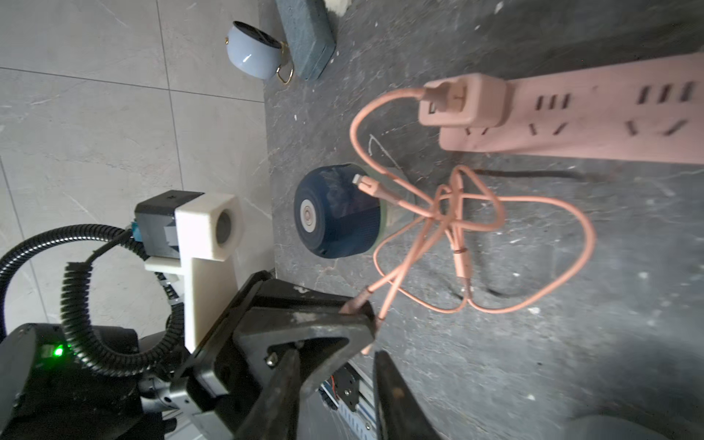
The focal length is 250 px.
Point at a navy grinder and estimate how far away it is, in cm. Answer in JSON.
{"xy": [337, 211], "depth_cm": 21.3}
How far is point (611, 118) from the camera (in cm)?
13.3
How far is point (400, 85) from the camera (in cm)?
26.7
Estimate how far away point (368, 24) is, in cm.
29.0
